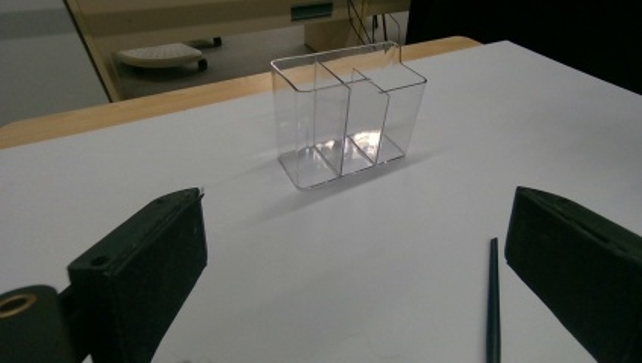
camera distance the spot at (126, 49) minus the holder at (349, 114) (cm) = 96
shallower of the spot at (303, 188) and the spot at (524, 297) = spot at (524, 297)
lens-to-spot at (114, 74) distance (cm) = 145
